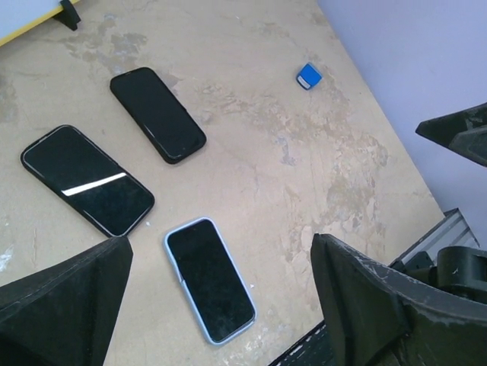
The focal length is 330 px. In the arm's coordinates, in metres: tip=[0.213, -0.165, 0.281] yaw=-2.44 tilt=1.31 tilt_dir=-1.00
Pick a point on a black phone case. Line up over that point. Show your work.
Black phone case: at (119, 79)
Going straight down, the gripper lands at: (123, 302)
Offset right in the image ≈ -0.053 m
Offset up in the image ≈ 0.294 m
Image right, in the arm's axes = (cos(yaw), sin(yaw)) = (cos(-2.44), sin(-2.44)) = (-0.764, -0.645)
Image up, in the arm's axes = (-sin(yaw), cos(yaw)) = (0.645, -0.764)
Move = offset right × image right + offset up × image up = -0.053 × (-0.764, -0.645) + 0.294 × (0.645, -0.764) = (0.230, -0.190) m
Target = tip + move = (0.213, -0.165) + (0.230, -0.190) = (0.443, -0.355) m
Distance to move = √(0.230² + (-0.190)²) = 0.298 m
Already lined up (within 0.02 m)? 0.298 ≥ 0.02, so no
